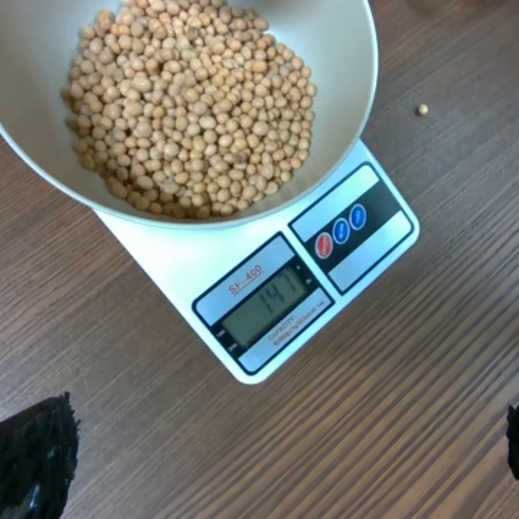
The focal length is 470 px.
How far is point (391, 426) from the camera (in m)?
0.30
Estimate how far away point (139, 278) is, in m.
0.28
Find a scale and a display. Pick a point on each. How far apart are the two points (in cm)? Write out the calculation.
Scale: pixel (260, 280), depth ~ 27.2 cm
Display: pixel (253, 317), depth ~ 27.0 cm
Difference in the image plane ~ 2.2 cm
Depth difference = 27.2 - 27.0 = 0.2 cm
Total distance = sqrt(difference in the image plane**2 + depth difference**2) = sqrt(2.2**2 + 0.2**2) = 2.2 cm
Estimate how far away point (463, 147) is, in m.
0.34
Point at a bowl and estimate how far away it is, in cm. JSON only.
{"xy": [19, 33], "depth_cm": 20.1}
